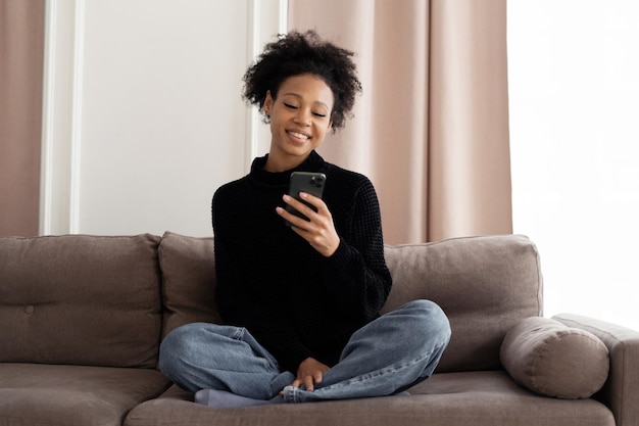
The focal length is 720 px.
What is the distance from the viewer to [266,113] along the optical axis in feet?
7.12

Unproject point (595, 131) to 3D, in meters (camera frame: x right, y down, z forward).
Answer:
(1.05, -0.31, 2.74)

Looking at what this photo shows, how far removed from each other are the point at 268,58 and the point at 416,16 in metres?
0.75

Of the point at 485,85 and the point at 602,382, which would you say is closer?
the point at 602,382

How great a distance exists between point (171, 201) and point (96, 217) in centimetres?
30

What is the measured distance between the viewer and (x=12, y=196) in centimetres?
282

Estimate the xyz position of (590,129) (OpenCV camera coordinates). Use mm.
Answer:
(1028, -317, 2742)

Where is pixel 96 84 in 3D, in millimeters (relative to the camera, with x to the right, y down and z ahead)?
(-866, -499, 2807)

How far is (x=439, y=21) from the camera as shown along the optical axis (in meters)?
2.65

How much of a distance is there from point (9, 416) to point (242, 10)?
1.72 meters

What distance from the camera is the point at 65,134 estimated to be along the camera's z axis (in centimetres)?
280

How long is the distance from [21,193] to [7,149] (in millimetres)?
182

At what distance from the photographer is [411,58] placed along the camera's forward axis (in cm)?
267

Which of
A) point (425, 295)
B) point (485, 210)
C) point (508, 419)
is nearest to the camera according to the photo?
point (508, 419)

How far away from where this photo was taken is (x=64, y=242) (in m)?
2.31

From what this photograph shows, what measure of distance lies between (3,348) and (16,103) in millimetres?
1066

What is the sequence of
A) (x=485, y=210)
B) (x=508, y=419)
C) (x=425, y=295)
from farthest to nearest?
1. (x=485, y=210)
2. (x=425, y=295)
3. (x=508, y=419)

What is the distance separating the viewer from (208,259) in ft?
7.30

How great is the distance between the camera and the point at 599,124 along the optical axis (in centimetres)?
274

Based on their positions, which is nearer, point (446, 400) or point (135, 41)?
point (446, 400)

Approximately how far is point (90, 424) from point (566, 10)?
2239 mm

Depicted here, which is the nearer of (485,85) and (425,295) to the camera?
(425,295)

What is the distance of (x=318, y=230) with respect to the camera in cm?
174
